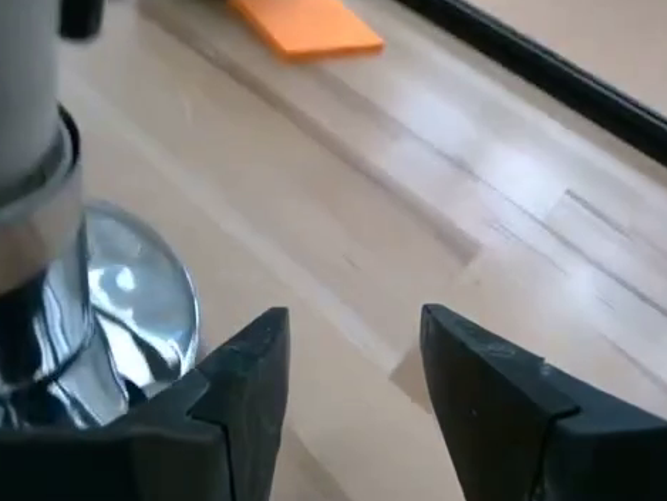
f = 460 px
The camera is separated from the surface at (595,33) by forty-five centimetres.
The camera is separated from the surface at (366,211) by twenty-one centimetres.
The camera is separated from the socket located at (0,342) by nine centimetres.
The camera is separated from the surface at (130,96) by twenty-two centimetres.
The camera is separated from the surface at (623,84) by thirty-nine centimetres.
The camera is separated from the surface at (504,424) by seven centimetres.
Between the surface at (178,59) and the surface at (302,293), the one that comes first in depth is the surface at (302,293).
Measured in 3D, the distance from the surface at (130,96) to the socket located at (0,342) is sixteen centimetres.
